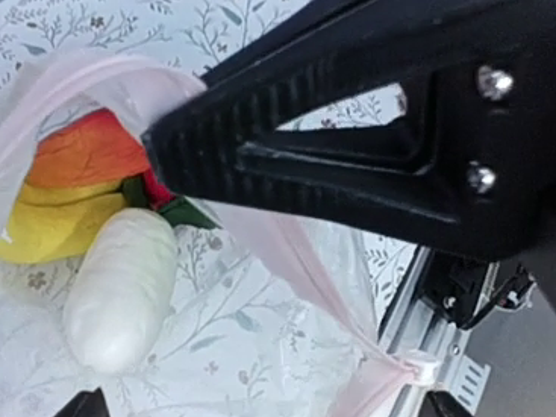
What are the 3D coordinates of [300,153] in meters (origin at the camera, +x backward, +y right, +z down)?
(-0.105, 0.005, -0.011)

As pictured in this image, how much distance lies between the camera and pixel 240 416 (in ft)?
1.194

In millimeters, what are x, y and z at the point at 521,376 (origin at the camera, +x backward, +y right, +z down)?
(-486, 255, 181)

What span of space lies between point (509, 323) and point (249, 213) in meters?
0.487

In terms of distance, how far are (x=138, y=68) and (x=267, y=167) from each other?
0.031 metres

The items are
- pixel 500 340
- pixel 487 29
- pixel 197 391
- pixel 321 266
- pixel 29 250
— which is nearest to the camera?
pixel 487 29

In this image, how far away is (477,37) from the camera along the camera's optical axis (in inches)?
2.98

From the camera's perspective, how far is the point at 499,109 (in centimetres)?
8.5

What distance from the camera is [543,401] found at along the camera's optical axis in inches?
19.13

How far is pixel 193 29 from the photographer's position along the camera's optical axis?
491 millimetres

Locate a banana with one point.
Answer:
(52, 229)

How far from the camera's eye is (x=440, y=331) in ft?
1.530

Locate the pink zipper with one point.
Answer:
(358, 322)

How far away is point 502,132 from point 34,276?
0.339 metres

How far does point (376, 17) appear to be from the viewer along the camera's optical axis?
0.270 ft

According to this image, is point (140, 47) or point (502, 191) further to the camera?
point (140, 47)

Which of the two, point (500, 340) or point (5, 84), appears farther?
point (500, 340)

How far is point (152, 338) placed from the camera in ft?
0.901

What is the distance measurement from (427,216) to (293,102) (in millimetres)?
37
